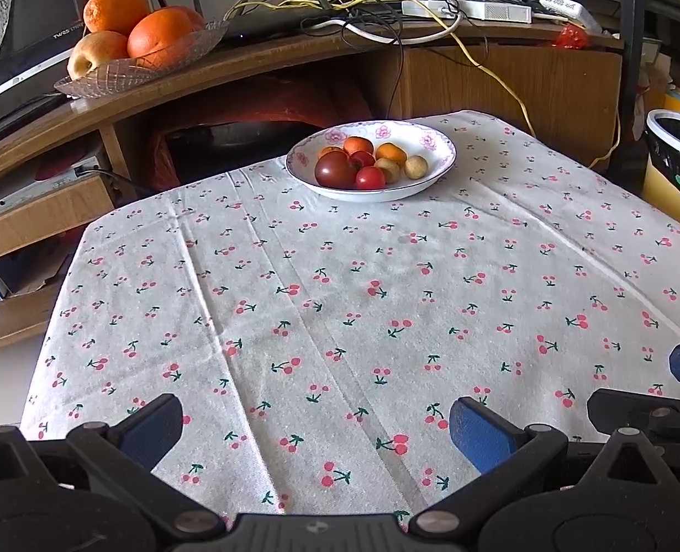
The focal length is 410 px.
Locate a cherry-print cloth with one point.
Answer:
(368, 307)

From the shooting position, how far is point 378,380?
243 mm

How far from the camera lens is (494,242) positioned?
0.339 m

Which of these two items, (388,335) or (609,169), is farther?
(609,169)

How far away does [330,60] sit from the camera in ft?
2.362

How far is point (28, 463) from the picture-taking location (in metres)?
0.059

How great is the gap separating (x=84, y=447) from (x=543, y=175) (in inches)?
18.58

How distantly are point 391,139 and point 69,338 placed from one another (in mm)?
411

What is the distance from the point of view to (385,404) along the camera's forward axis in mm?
230

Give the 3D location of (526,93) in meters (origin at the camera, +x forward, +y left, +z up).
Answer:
(0.557, -0.296, 0.291)

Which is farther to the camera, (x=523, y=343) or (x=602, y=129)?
(x=602, y=129)

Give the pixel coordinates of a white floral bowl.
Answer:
[440, 153]

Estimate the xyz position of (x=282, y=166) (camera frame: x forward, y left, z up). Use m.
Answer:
(0.484, 0.068, 0.133)

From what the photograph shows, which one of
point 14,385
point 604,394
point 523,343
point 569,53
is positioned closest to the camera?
point 604,394

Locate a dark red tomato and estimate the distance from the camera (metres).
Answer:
[333, 169], 0.391 metres

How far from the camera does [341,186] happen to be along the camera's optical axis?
1.296 ft

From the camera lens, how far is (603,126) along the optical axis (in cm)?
61.3

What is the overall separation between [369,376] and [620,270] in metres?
0.233

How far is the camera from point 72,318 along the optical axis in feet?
0.999

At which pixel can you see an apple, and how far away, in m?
[96,53], 0.369 m

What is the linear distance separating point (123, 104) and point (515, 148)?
1.572 feet
